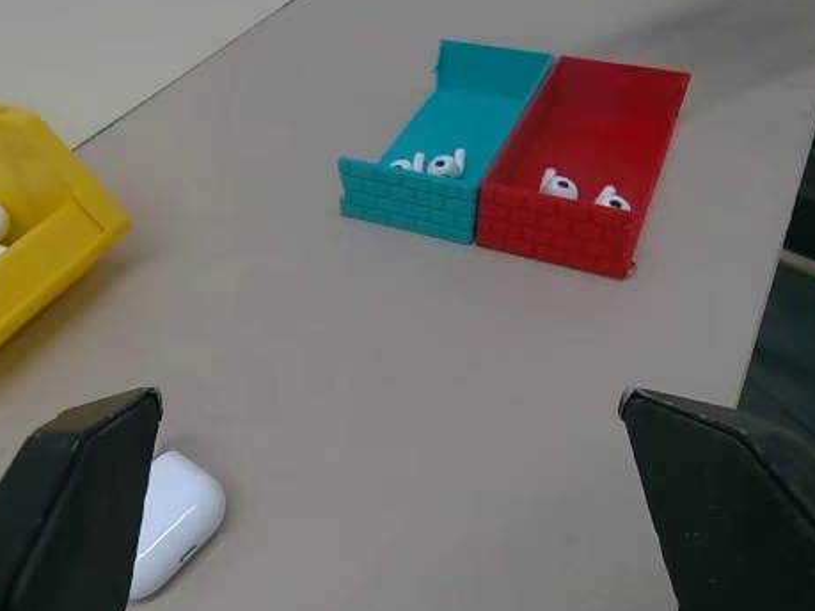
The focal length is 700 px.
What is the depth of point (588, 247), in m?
0.308
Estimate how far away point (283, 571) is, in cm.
23.1
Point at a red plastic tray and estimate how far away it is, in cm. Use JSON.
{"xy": [599, 123], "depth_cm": 38.6}
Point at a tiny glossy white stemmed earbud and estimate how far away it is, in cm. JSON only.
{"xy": [551, 176], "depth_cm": 34.6}
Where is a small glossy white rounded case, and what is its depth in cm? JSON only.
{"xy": [185, 501], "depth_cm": 23.3}
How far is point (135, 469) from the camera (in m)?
0.092
